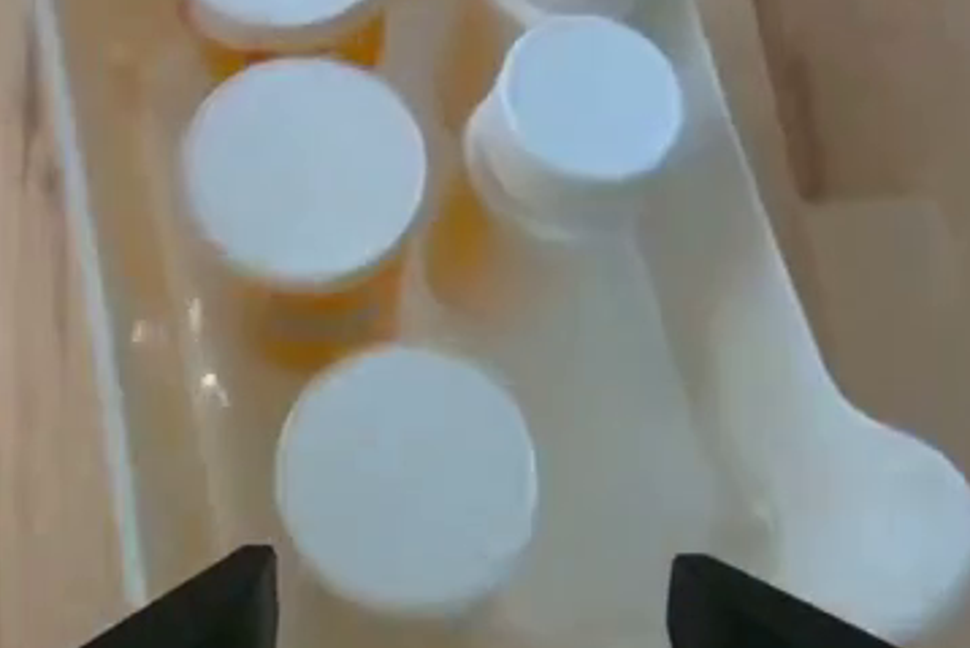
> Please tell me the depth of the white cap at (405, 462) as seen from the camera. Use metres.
About 0.16 m.
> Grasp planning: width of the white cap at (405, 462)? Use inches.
It's about 2 in across.
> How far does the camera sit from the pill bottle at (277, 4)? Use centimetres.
17 cm.
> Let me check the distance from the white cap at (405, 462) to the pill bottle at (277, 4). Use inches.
Somewhere around 4 in.
